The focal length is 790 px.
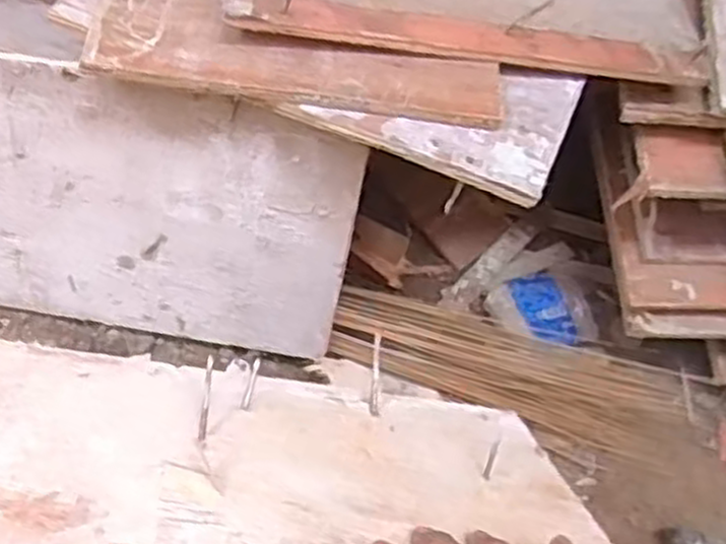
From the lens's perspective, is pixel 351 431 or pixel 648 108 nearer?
pixel 351 431

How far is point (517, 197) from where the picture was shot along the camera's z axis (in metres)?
0.641

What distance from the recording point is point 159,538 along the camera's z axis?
39.4 cm

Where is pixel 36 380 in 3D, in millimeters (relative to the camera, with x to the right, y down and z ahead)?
(-218, 72, 494)

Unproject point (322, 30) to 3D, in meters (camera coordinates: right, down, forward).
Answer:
(-0.037, -0.191, 0.653)

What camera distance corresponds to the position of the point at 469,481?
521 mm

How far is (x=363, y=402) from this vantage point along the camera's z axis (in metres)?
0.569

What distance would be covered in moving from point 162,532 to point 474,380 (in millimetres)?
562

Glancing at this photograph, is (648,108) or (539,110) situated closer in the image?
(539,110)

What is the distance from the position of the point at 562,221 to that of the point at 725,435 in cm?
29.7

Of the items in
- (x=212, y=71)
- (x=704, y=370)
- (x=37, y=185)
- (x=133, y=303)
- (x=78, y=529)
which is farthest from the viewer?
(x=704, y=370)

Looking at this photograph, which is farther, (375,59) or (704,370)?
(704,370)

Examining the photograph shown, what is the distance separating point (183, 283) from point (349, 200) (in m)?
0.210

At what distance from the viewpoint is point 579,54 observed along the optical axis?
716 mm

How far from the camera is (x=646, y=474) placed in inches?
34.74

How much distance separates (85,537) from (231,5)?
41.8cm

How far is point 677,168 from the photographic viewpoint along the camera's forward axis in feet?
2.551

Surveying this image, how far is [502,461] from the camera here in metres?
0.545

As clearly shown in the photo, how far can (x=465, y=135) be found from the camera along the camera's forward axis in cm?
65.3

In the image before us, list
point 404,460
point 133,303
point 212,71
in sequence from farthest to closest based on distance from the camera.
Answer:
point 133,303 > point 212,71 > point 404,460

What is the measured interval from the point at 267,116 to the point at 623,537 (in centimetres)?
55.2

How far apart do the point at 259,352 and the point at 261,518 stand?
0.470 meters

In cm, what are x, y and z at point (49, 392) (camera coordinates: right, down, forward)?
(-20.5, 7.8, 48.5)
